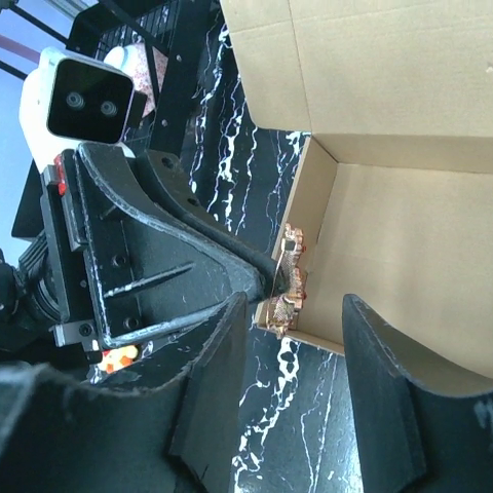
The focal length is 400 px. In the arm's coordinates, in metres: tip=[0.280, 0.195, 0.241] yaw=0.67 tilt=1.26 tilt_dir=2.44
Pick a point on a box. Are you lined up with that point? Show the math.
Box: at (455, 200)
Going straight down, the gripper lands at: (305, 306)
Gap right in the picture ≈ 0.028 m
Gap up in the picture ≈ 0.125 m
Picture right, in the arm's axes = (cos(yaw), sin(yaw)) = (cos(0.67), sin(0.67)) = (0.784, 0.621)
Picture up, in the arm's axes = (-sin(yaw), cos(yaw)) = (-0.621, 0.784)
Move = gap right · picture right + gap up · picture up = 0.028 · (0.784, 0.621) + 0.125 · (-0.621, 0.784) = (-0.056, 0.115) m
Target = tip + move = (0.280, 0.195) + (-0.056, 0.115) = (0.224, 0.310) m
Distance to move = √((-0.056)² + 0.115²) = 0.128 m
Lined up (within 0.02 m)? 0.128 ≥ 0.02, so no
